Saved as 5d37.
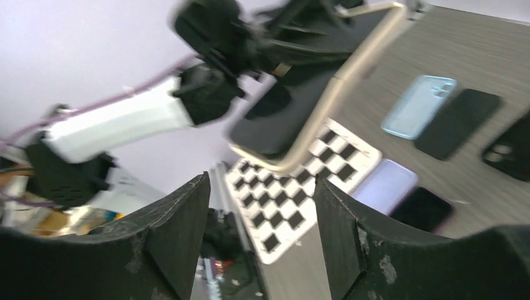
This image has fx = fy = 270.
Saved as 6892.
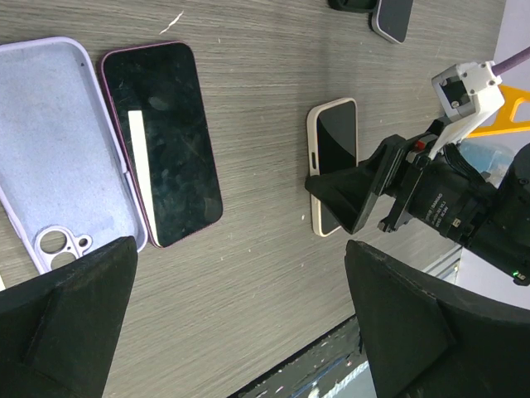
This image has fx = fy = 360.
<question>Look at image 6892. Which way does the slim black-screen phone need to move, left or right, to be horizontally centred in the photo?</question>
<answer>Right.</answer>
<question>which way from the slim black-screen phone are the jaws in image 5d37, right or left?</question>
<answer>Left.</answer>
